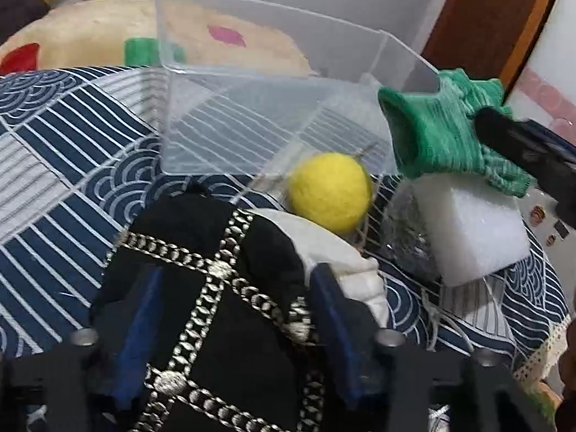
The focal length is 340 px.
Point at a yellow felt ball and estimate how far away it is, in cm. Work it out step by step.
Pixel: (331, 187)
Endpoints: (294, 171), (368, 207)
Size in pixels = sqrt((368 - 294)^2 + (207 - 171)^2) = 82 px
Actual size ≈ 4.8 cm
Depth = focal length * actual size / size in pixels = 340 * 4.8 / 82 = 19.9 cm
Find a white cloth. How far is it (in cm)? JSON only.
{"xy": [358, 277], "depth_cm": 14.9}
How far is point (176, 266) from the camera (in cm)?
11.6
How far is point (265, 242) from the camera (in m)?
0.125
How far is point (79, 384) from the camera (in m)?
0.056
